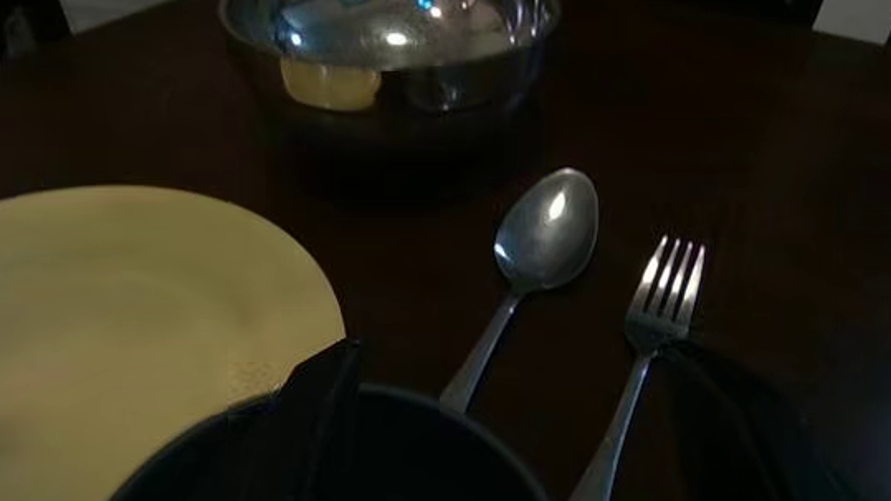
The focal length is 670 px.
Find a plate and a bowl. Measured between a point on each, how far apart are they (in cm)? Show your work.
Plate: at (88, 323), depth ≈ 24.7 cm
Bowl: at (385, 50), depth ≈ 35.4 cm
Offset in the image plane ≈ 16.9 cm
Depth offset = 35.4 − 24.7 = 10.7 cm
Straight-line distance = √(offset in the image plane² + depth offset²) = √(16.9² + 10.7²) = 20.0 cm
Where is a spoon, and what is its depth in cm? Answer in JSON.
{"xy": [547, 233], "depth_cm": 25.8}
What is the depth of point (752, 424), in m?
0.081
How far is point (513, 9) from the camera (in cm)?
33.4
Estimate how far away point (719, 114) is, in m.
0.382
